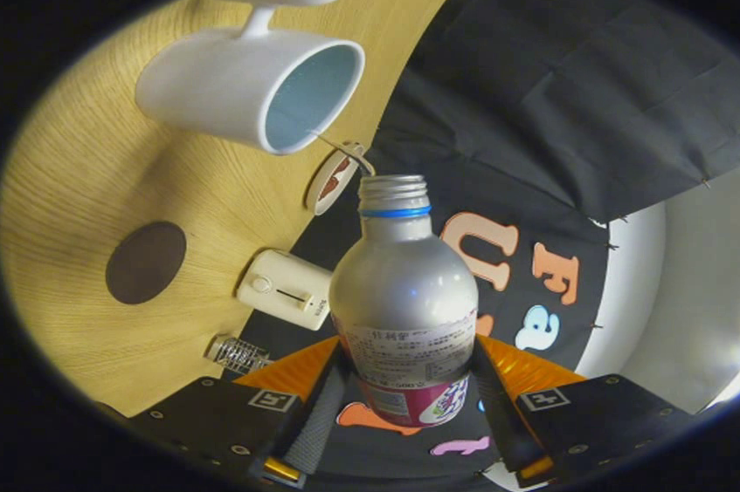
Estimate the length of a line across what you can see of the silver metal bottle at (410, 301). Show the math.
Real size ≈ 6.0 cm
Edges: (329, 301), (477, 301)
Size in pixels = 477 - 329 = 148 px
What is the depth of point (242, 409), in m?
0.063
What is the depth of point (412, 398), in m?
0.110
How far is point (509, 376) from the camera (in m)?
0.094
